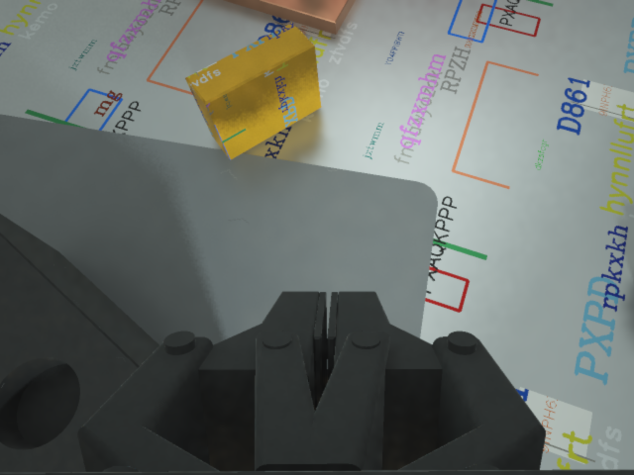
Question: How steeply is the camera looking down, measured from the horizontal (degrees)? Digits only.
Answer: 66

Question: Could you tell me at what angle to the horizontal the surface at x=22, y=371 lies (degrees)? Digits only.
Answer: 89

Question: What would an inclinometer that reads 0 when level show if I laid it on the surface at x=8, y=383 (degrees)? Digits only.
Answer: 89

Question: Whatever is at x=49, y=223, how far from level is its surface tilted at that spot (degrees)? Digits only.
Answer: 0

